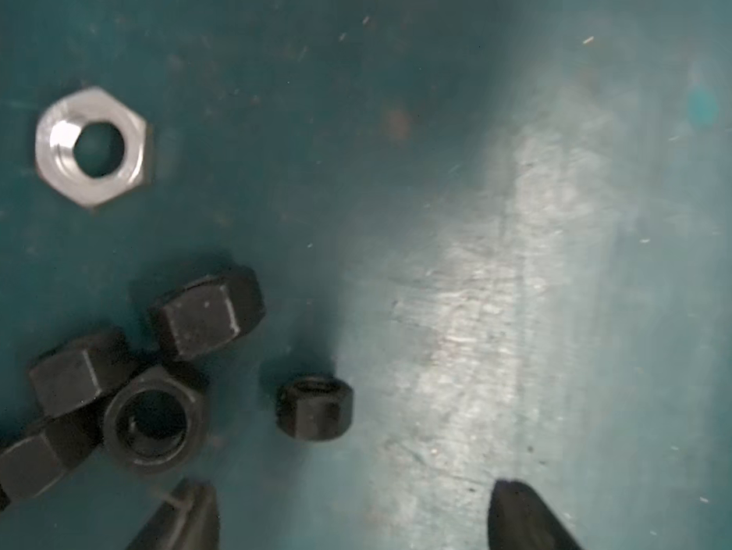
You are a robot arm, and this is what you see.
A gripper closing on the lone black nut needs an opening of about 20 millimeters.
